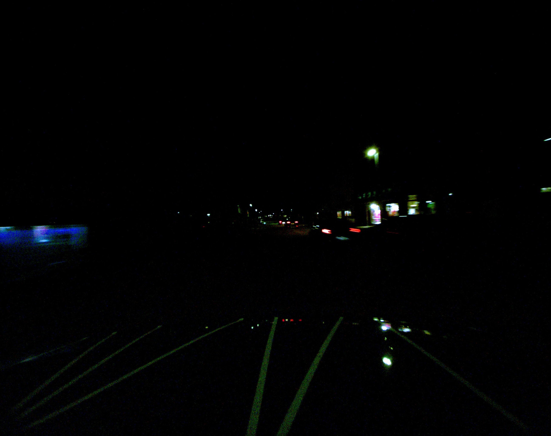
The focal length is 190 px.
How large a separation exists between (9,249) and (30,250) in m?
0.39

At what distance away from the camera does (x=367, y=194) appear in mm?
24128

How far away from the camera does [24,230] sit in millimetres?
4571

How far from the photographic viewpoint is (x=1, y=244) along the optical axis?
4622 mm

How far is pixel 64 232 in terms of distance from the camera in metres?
5.66

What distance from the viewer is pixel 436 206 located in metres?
15.9

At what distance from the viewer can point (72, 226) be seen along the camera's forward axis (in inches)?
224

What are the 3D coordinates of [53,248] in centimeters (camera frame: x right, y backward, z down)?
(-659, -572, 83)

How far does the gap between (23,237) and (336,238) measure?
373 inches

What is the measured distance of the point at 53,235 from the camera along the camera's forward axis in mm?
5677

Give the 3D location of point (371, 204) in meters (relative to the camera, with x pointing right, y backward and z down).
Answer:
(11.41, -23.26, -1.90)

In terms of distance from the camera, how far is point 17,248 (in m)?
4.89

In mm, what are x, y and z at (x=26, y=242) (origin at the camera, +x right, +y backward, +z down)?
(-6491, -5026, 586)

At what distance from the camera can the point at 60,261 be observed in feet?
18.4
